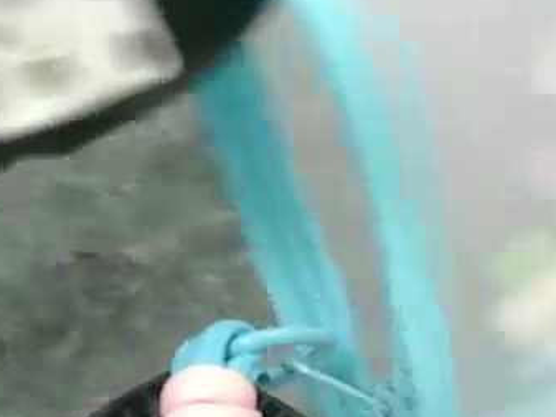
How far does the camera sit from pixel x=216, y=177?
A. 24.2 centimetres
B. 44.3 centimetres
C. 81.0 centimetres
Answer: A
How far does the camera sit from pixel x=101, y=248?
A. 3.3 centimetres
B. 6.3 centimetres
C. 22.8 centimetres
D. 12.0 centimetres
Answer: C
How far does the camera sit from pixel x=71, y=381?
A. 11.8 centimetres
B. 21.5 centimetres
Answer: B
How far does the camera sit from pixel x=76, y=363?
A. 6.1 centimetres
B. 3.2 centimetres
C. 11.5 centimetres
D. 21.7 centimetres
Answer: D
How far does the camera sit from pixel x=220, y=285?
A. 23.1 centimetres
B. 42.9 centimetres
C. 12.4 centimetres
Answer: A
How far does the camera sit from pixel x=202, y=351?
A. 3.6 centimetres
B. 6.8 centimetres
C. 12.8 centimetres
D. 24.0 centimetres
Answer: C
